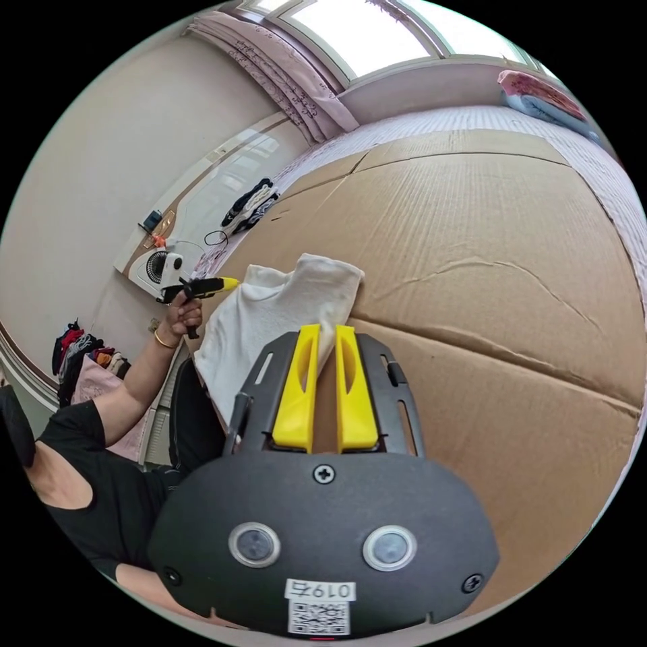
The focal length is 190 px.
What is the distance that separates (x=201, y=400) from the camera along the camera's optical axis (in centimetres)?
56.1

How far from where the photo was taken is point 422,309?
7.94 inches

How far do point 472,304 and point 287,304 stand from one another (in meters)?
0.258

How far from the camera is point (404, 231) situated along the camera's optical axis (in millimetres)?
273

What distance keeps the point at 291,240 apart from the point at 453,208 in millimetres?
419

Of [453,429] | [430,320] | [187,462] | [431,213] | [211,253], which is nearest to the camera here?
[453,429]

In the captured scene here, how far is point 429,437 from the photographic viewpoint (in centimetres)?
13.9

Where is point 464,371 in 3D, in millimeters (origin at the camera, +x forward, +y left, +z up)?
(148, -132, -40)

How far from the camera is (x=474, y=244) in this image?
0.625ft

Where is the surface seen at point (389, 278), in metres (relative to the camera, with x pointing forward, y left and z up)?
(0.249, -0.090, 0.070)

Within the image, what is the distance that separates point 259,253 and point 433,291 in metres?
0.586

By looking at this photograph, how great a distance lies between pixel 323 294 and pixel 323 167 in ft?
3.401

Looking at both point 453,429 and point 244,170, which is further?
point 244,170

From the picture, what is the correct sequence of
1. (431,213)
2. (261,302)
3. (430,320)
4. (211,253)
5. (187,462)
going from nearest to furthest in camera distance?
1. (430,320)
2. (431,213)
3. (261,302)
4. (187,462)
5. (211,253)

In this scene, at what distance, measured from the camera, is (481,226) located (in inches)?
7.58

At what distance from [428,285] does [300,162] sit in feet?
6.526

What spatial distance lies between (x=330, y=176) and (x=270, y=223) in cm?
33.5

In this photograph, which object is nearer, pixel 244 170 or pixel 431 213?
pixel 431 213

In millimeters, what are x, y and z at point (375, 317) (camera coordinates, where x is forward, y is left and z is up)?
(233, -64, 14)

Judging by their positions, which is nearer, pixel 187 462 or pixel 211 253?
pixel 187 462

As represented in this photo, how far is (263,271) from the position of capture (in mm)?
450

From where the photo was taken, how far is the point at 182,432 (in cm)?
48.6

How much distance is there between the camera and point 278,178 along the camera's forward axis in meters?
1.370
